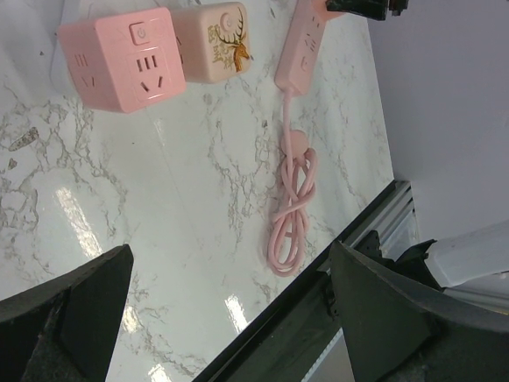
Query: If the robot clears objects from right to left in the image, which does it pick first, the pink socket block @ (124, 65) or the deer-printed block @ (212, 31)?
Result: the deer-printed block
Query: Which side should I shove the pink socket block @ (124, 65) from, right or left, so it slides out of the frame across the more distant side edge?
Result: left
